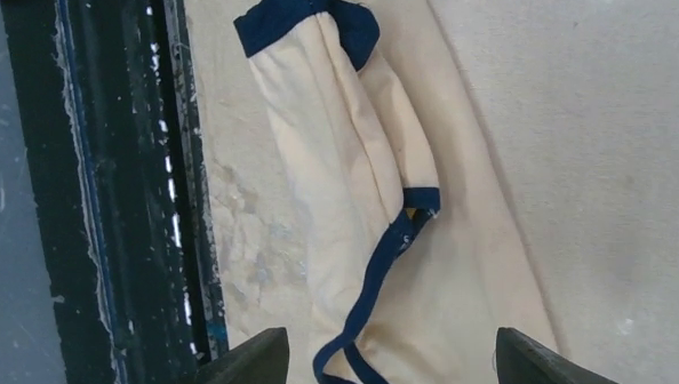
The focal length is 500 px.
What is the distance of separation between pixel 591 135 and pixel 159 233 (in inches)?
9.07

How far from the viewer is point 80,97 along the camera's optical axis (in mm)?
302

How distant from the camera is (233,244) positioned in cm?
27.2

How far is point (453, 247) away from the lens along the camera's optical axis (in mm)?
212

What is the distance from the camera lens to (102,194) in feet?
1.007

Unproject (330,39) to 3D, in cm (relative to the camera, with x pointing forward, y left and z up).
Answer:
(17.5, 0.2, 5.2)

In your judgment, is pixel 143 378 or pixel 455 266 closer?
pixel 455 266

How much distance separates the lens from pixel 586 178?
0.601ft

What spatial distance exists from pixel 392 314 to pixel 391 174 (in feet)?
0.267

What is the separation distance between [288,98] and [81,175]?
166 mm

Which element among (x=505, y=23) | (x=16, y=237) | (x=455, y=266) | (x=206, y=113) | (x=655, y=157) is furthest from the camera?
(x=16, y=237)

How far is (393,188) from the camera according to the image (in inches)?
7.21

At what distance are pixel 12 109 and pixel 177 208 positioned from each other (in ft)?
0.435

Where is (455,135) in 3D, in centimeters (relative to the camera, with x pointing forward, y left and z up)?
(20.5, -4.9, 2.4)

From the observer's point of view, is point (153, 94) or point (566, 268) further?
point (153, 94)

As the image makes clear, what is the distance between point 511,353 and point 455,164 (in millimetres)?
101

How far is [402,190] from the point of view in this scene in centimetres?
18.6

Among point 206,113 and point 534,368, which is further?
point 206,113

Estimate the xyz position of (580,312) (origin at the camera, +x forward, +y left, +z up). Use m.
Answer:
(0.190, -0.098, -0.049)

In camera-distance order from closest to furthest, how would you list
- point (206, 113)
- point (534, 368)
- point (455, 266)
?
point (534, 368) < point (455, 266) < point (206, 113)

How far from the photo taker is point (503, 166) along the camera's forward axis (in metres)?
0.198

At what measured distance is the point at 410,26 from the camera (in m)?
0.209

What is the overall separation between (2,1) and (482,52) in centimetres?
28.4
